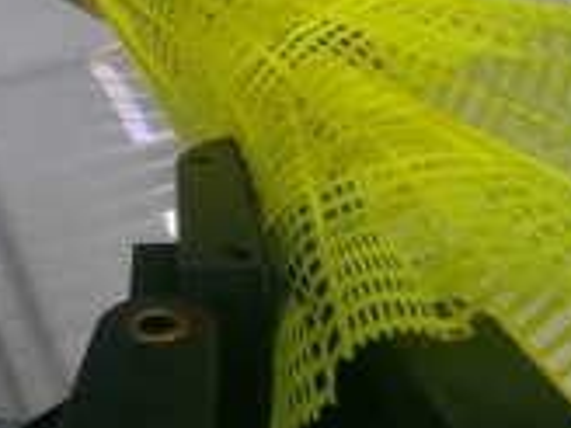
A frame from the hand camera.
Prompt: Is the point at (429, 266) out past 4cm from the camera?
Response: yes

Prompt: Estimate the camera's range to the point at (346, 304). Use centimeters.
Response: 7.6cm

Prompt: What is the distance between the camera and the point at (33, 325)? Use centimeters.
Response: 20.5cm

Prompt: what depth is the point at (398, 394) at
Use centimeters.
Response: 6.9cm

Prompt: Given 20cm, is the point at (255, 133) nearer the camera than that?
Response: yes

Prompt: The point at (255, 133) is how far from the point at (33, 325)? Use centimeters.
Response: 13.3cm

